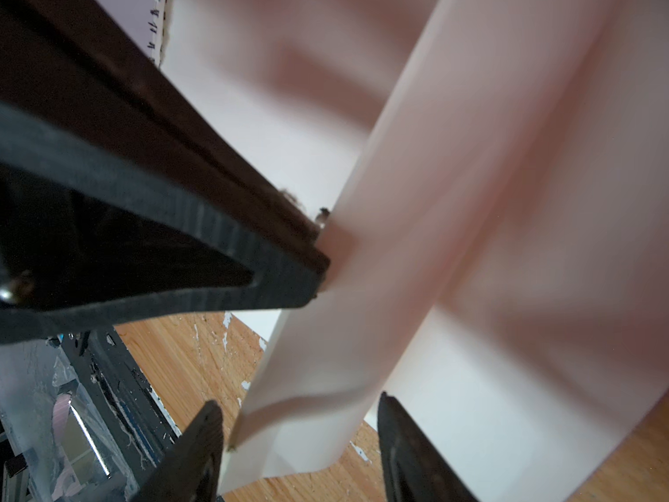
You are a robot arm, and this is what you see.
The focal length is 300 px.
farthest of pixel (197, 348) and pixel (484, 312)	Pixel (197, 348)
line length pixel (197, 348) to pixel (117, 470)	23 cm
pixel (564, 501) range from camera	13 cm
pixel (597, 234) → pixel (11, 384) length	80 cm
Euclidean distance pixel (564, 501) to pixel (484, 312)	7 cm
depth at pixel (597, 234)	11 cm
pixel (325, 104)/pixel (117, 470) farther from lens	Pixel (117, 470)
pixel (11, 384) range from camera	47 cm
